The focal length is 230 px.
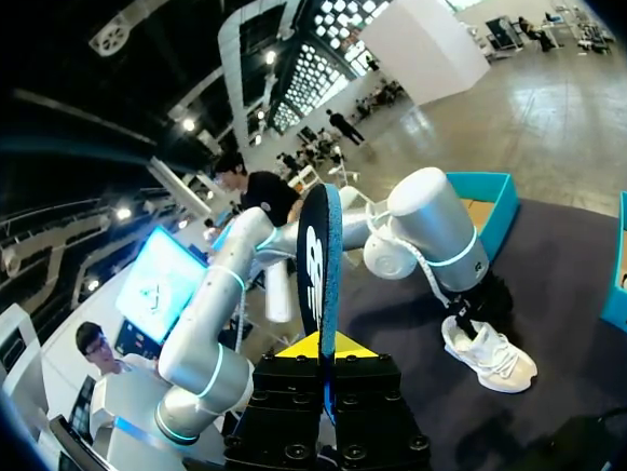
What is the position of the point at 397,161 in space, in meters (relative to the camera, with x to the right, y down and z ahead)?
(1.470, -1.333, 3.693)

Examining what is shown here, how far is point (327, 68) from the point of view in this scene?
19.334ft

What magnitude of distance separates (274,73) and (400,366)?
7.910 m

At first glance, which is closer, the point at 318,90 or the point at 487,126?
the point at 487,126

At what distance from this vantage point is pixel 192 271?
6.009 ft

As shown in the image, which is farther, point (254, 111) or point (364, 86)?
point (254, 111)

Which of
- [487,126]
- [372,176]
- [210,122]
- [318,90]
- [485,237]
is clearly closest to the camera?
[485,237]

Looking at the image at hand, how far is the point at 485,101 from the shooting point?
2785 millimetres

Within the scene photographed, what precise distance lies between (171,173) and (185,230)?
173.3 cm

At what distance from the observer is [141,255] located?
164.8 cm

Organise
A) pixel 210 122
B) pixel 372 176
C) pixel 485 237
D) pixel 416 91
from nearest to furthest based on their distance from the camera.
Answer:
pixel 485 237
pixel 372 176
pixel 416 91
pixel 210 122

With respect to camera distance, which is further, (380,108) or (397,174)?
(380,108)

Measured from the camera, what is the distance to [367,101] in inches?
252.06

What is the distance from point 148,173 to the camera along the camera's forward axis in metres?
5.112

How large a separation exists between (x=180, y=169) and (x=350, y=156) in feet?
17.130

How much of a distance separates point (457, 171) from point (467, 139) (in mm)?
801

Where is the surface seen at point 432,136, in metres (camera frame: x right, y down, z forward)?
(2.070, -1.800, 3.377)

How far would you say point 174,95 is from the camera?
151.81 inches

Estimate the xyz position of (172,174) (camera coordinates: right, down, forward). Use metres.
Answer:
(-4.076, -1.798, 5.469)

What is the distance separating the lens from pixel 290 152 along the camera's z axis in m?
7.187

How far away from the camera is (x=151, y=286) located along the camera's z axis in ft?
5.616

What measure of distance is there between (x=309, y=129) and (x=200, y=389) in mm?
7699

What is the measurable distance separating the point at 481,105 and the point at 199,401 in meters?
4.916
